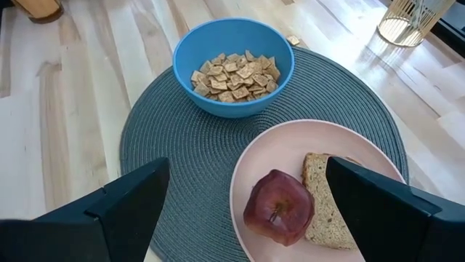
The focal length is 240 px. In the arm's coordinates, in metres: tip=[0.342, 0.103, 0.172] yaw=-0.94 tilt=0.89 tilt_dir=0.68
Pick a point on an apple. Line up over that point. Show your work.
Apple: at (280, 207)
Where the gripper would land: (252, 215)
Gap right in the picture ≈ 0.023 m
Gap up in the picture ≈ 0.004 m
Picture right, in the arm's axes = (cos(yaw), sin(yaw)) = (cos(-0.94), sin(-0.94)) = (0.590, -0.808)
Picture up, in the arm's axes = (-sin(yaw), cos(yaw)) = (0.808, 0.590)
Move = gap right × picture right + gap up × picture up = 0.023 × (0.590, -0.808) + 0.004 × (0.808, 0.590) = (0.017, -0.016) m
Goal = tip + move = (0.342, 0.103) + (0.017, -0.016) = (0.359, 0.087) m
Length of the move = √(0.017² + (-0.016)²) = 0.023 m
Lined up before moving (within 0.02 m)? 0.023 ≥ 0.02, so no
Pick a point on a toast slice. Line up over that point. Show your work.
Toast slice: at (328, 233)
Where the gripper would land: (252, 215)
Gap right in the picture ≈ 0.078 m
Gap up in the picture ≈ -0.009 m
Picture right, in the arm's axes = (cos(yaw), sin(yaw)) = (cos(-0.94), sin(-0.94)) = (0.590, -0.808)
Picture up, in the arm's axes = (-sin(yaw), cos(yaw)) = (0.808, 0.590)
Move = gap right × picture right + gap up × picture up = 0.078 × (0.590, -0.808) + (-0.009) × (0.808, 0.590) = (0.039, -0.068) m
Goal = tip + move = (0.342, 0.103) + (0.039, -0.068) = (0.381, 0.035) m
Length of the move = √(0.039² + (-0.068)²) = 0.078 m
Lined up before moving (within 0.02 m)? 0.078 ≥ 0.02, so no
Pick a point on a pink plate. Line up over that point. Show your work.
Pink plate: at (277, 150)
Where the gripper would land: (252, 215)
Gap right in the picture ≈ 0.035 m
Gap up in the picture ≈ 0.088 m
Picture right, in the arm's axes = (cos(yaw), sin(yaw)) = (cos(-0.94), sin(-0.94)) = (0.590, -0.808)
Picture up, in the arm's axes = (-sin(yaw), cos(yaw)) = (0.808, 0.590)
Move = gap right × picture right + gap up × picture up = 0.035 × (0.590, -0.808) + 0.088 × (0.808, 0.590) = (0.092, 0.024) m
Goal = tip + move = (0.342, 0.103) + (0.092, 0.024) = (0.434, 0.127) m
Length of the move = √(0.092² + 0.024²) = 0.095 m
Lined up before moving (within 0.02 m)? 0.095 ≥ 0.02, so no
